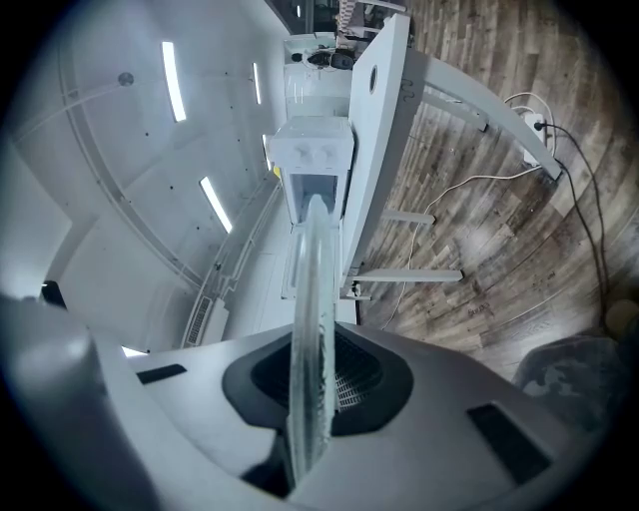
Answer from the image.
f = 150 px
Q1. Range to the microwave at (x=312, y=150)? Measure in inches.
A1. around 15.3 in

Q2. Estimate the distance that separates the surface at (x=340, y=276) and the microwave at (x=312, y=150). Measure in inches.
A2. around 19.9 in

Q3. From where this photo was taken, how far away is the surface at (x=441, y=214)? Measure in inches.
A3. around 35.7 in

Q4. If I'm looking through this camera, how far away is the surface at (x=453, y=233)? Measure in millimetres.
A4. around 797 mm

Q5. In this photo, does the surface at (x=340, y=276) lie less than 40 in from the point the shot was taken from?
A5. yes

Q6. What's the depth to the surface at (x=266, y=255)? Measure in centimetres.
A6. around 400.0 cm

